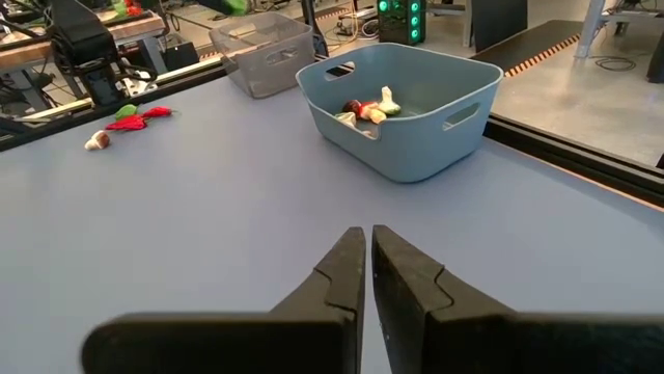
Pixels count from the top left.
1. Check this for me: is the grey-teal bin at (443, 84) narrower than 90 mm? (Y/N)
N
2. Left or right: which way does the red chili at (132, 124) travel to reach the grey-teal bin at (443, 84) in this shot?
right
